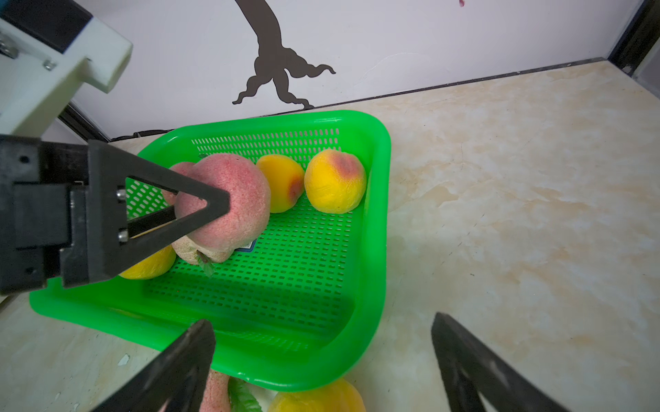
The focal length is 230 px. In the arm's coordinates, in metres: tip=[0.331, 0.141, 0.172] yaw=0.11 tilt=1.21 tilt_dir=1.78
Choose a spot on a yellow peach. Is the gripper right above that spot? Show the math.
Yellow peach: at (283, 172)
Spot straight below the gripper: (351, 362)
Error right in the picture ≈ -0.077 m
Error up in the picture ≈ 0.201 m
Picture right, in the arm's axes = (cos(yaw), sin(yaw)) = (cos(0.11), sin(0.11)) = (0.994, 0.110)
Picture up, in the arm's axes = (-sin(yaw), cos(yaw)) = (-0.110, 0.994)
Move = error right × picture right + error up × picture up = -0.077 × (0.994, 0.110) + 0.201 × (-0.110, 0.994) = (-0.099, 0.191) m
Target = tip + move = (0.331, 0.141) + (-0.099, 0.191) = (0.232, 0.332) m
Length of the move = √((-0.099)² + 0.191²) = 0.215 m
Lined up (within 0.02 m)? 0.215 ≥ 0.02, so no
